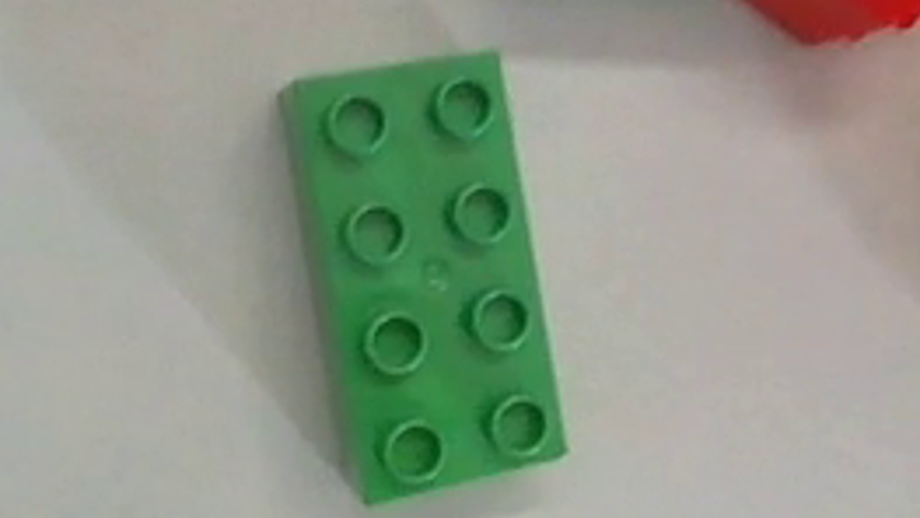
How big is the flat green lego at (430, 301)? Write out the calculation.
Real size ≈ 6.2 cm
Endpoints: (386, 69), (465, 482)
Size in the image = √((465 - 386)² + (482 - 69)²) = 420 px
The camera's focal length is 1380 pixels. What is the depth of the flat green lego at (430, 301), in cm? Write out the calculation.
Depth = focal length × real size / size in the image = 1380 × 6.2 / 420 = 20.4 cm
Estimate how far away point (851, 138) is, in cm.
25.0
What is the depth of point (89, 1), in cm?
20.7
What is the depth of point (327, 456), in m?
0.215
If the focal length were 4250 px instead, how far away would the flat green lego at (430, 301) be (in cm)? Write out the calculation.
Depth = focal length × real size / size in the image = 4250 × 6.2 / 420 = 62.7 cm
